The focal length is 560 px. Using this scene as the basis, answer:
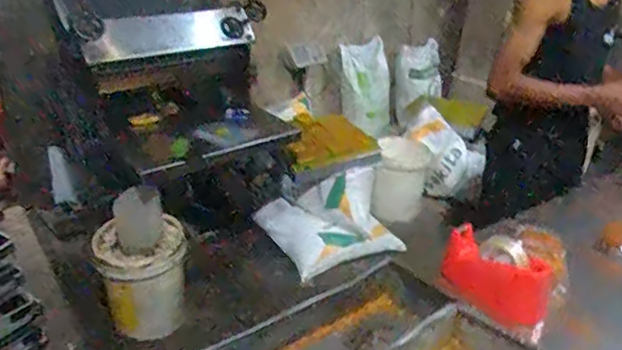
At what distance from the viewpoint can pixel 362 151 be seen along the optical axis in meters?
2.505

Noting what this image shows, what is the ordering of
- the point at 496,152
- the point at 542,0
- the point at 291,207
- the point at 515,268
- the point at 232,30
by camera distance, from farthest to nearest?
the point at 291,207 → the point at 232,30 → the point at 496,152 → the point at 542,0 → the point at 515,268

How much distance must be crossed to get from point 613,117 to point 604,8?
12.75 inches

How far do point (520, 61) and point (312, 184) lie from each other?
1.234 metres

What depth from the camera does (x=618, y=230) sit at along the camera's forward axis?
1.179 metres

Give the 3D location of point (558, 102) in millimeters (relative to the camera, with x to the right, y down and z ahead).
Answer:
(713, -208, 1613)

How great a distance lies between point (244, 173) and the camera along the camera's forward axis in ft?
8.414

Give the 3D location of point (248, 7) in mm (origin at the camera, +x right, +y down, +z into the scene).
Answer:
(-260, -693, 2311)

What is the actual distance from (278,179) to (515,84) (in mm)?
1287

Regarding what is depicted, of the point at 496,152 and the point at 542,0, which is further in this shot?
the point at 496,152

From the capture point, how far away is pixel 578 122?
5.255 feet

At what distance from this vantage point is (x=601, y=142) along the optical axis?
1566 millimetres

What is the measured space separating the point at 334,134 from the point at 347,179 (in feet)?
0.721

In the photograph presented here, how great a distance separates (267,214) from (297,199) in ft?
0.548

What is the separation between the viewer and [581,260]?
1209mm

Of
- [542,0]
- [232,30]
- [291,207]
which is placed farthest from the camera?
[291,207]

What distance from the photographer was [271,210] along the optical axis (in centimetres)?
269.8

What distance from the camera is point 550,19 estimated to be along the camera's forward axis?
4.905ft

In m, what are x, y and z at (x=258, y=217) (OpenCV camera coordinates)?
(-0.256, 0.207, 2.710)

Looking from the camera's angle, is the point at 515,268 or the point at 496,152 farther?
the point at 496,152

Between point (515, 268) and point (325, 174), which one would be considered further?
point (325, 174)

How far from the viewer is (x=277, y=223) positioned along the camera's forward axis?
2708 millimetres

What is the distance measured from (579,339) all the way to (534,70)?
872 millimetres
